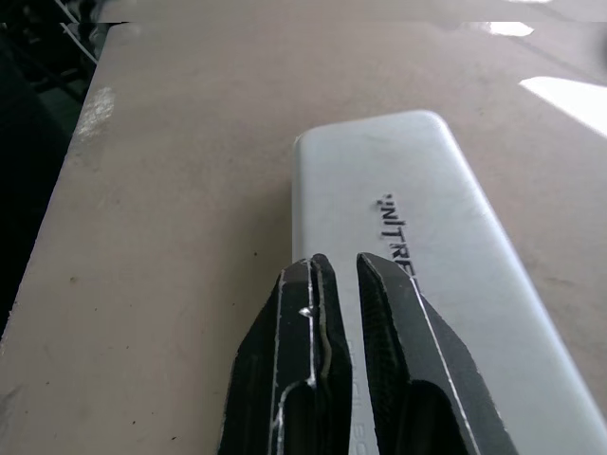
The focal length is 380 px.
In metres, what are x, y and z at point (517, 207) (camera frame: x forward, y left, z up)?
(0.174, -0.103, 0.011)

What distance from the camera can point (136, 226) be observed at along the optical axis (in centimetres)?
21.4

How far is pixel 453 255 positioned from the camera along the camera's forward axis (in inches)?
5.04

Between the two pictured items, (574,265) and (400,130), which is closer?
(574,265)

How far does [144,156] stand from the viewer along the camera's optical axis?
0.256 metres

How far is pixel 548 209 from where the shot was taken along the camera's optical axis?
0.170 metres

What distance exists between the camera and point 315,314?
0.067 meters

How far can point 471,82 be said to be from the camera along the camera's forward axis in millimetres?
249

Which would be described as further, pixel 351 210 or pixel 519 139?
pixel 519 139

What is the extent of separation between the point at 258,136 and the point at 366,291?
0.614 feet

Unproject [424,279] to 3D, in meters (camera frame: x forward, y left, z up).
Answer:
(0.124, -0.042, -0.017)

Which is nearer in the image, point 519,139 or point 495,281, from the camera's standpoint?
point 495,281

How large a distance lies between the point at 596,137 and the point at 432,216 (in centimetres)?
13.3

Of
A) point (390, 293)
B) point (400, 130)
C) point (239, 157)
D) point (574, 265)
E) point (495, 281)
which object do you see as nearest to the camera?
point (390, 293)

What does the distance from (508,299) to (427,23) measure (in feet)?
0.921

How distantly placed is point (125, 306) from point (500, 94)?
253 mm

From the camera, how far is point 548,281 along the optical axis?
0.145 meters

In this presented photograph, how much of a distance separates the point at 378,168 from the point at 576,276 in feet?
0.290

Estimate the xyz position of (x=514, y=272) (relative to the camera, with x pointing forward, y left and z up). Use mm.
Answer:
(122, -71, -14)

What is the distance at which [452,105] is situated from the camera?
23.6 cm

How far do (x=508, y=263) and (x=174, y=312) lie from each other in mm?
139

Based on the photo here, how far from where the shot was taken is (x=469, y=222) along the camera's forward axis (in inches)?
5.36

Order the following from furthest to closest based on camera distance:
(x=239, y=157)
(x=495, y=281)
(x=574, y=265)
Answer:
(x=239, y=157)
(x=574, y=265)
(x=495, y=281)
